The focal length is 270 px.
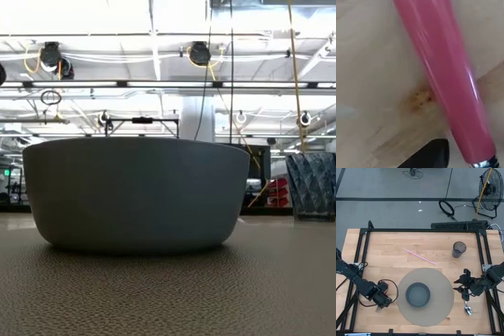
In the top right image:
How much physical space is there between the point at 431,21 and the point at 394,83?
2.4cm

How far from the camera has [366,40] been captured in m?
0.089

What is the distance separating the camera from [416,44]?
0.084 m

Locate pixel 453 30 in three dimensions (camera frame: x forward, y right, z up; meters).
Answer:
(0.082, 0.010, 0.016)

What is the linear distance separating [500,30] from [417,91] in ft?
0.110

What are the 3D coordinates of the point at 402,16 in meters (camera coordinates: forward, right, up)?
(0.083, -0.005, 0.020)

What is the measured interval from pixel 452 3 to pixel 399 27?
0.72 inches

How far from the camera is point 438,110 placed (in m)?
0.092

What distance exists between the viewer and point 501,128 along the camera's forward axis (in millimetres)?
90

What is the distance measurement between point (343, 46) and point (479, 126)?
5.2 centimetres

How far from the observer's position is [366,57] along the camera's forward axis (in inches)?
3.55

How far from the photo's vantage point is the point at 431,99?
91 millimetres

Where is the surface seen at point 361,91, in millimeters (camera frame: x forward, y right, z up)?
(93, -19, -3)

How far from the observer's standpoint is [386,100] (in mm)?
93

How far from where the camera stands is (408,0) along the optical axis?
80 millimetres

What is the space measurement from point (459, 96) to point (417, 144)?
0.079 ft

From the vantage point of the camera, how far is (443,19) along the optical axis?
0.080 meters
